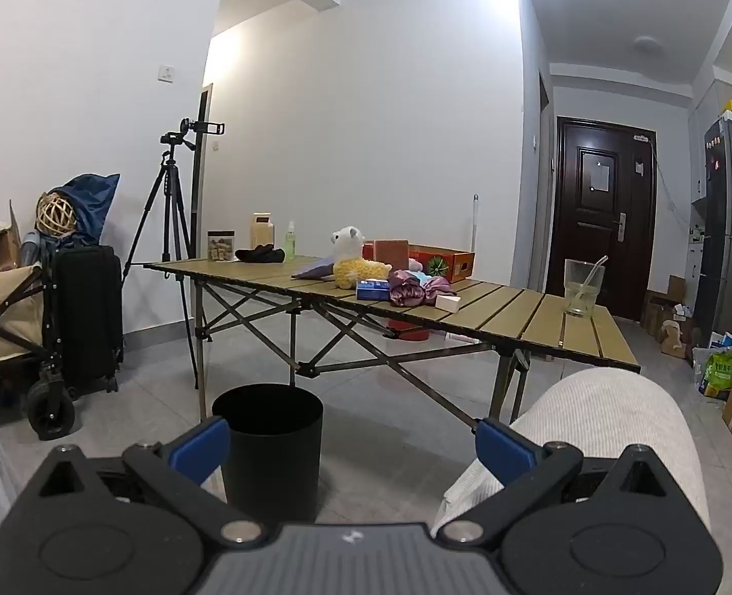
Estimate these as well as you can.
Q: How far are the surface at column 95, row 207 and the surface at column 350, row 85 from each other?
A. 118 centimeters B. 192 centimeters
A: B
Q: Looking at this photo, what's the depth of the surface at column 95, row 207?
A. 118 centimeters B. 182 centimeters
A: A
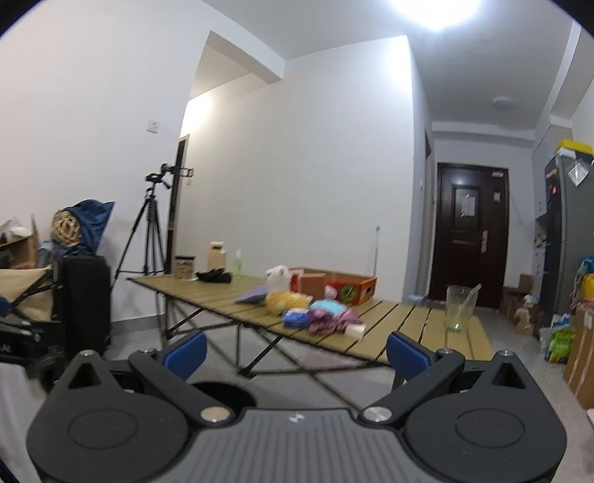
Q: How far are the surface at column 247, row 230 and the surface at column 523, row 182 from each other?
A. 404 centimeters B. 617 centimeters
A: A
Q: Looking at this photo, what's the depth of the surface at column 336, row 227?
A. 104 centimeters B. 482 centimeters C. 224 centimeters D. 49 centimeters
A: C
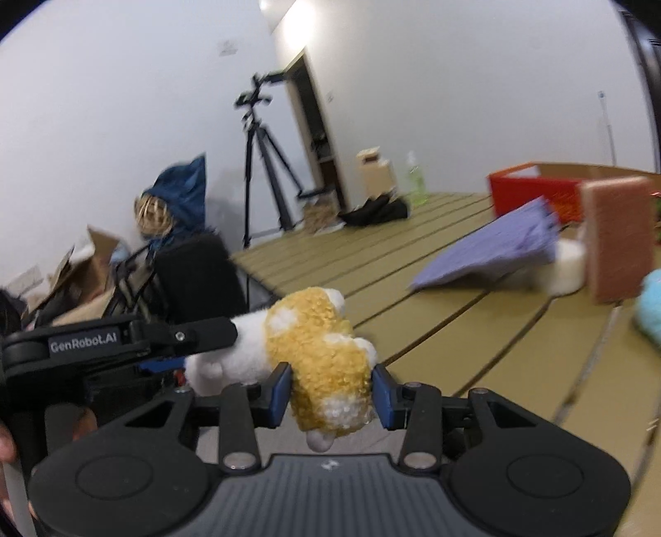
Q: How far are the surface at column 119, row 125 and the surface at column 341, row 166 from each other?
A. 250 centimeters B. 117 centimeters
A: A
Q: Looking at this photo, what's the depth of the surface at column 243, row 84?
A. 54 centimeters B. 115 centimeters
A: B
